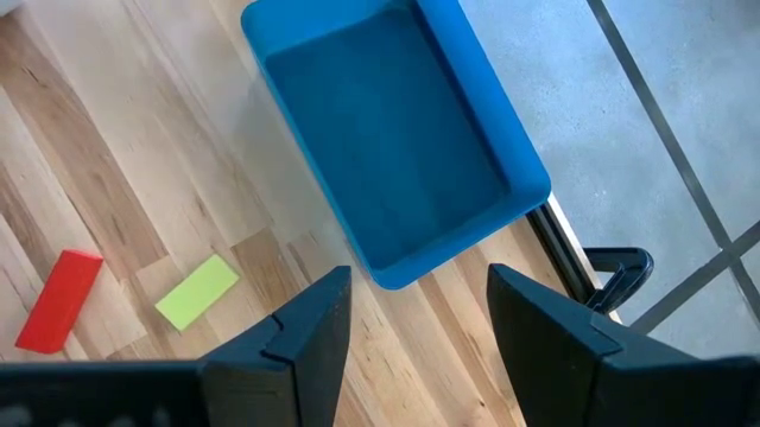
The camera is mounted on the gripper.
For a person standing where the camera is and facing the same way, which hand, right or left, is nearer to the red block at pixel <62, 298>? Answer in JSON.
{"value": "left"}
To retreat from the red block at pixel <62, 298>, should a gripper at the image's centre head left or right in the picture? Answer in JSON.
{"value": "right"}
